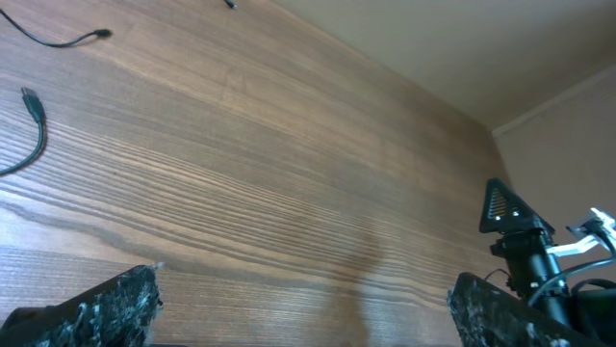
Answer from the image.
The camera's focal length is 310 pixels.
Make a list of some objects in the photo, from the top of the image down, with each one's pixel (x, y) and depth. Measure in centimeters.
black USB cable: [99, 33]; 45.7 cm
black USB cable: [31, 99]; 36.8 cm

